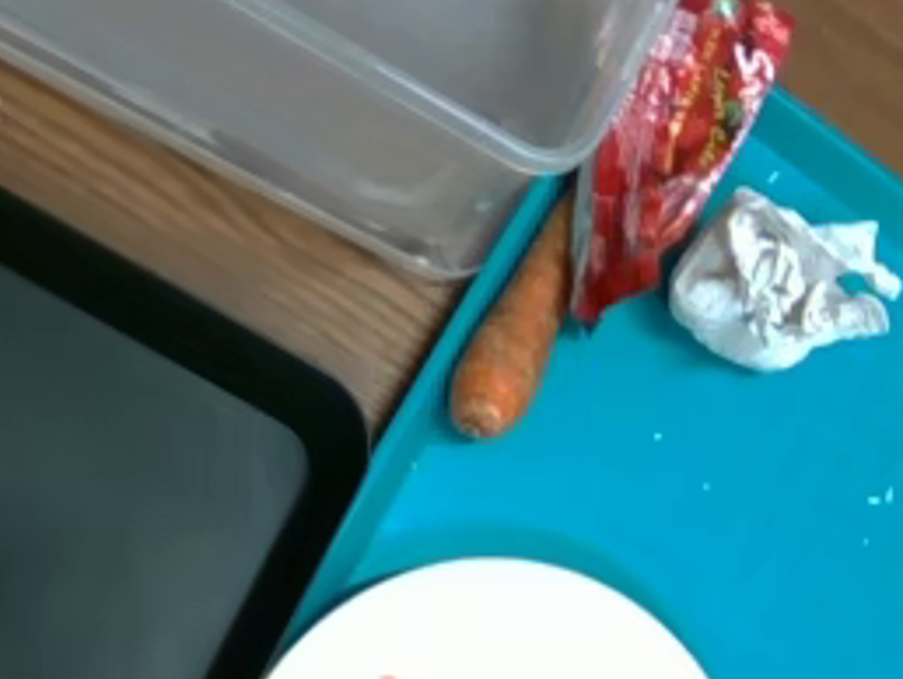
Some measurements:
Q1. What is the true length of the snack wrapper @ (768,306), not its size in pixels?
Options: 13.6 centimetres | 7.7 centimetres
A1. 7.7 centimetres

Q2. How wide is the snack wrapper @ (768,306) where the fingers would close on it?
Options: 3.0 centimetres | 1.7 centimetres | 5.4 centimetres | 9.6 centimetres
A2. 5.4 centimetres

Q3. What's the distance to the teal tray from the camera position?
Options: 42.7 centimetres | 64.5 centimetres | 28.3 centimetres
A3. 42.7 centimetres

